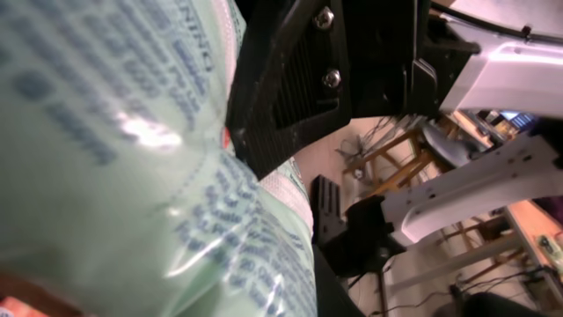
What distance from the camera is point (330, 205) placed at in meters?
0.60

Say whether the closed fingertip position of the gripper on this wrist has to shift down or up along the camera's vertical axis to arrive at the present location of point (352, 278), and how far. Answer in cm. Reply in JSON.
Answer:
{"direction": "down", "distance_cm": 16.5}

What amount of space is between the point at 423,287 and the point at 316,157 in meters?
1.97

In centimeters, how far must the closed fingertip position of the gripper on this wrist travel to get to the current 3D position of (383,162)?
294.9

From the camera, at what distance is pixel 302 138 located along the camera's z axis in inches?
3.76

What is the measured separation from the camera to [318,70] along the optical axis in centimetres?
10.1

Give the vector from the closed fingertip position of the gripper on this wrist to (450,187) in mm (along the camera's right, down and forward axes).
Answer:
(211, 3, 262)

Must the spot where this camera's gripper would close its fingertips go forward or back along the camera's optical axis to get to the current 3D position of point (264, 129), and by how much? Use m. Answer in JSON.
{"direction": "back", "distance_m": 0.020}

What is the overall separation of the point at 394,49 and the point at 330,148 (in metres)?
0.66

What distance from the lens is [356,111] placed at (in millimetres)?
128

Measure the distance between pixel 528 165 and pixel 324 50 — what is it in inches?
13.28

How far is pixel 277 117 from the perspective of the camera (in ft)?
0.26

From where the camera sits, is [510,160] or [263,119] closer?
[263,119]

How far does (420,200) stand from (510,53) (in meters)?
0.20

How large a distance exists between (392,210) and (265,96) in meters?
0.36

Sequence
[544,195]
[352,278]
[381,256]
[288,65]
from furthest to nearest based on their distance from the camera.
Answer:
[352,278], [381,256], [544,195], [288,65]

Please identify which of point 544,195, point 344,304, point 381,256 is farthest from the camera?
point 381,256

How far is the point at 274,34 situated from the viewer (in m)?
0.08

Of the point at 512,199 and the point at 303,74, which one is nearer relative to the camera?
the point at 303,74

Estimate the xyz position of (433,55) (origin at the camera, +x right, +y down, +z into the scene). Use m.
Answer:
(0.107, -0.074, 0.203)

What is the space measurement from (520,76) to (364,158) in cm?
267.8

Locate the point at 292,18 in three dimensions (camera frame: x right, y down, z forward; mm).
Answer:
(3, -40, 81)

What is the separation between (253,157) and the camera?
71 millimetres

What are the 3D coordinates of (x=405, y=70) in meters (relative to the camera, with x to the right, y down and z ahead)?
(0.052, -0.037, 0.120)

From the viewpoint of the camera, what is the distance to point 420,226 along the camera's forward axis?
1.235 ft

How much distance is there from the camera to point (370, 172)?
9.270 ft

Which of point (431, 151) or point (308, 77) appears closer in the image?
point (308, 77)
